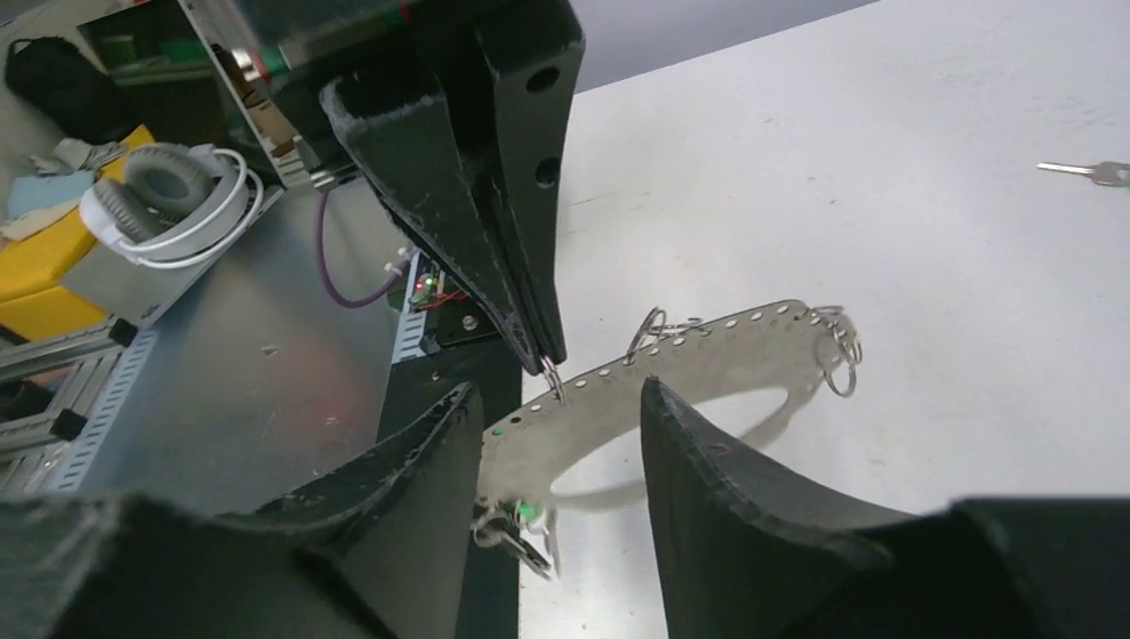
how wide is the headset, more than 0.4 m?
nope

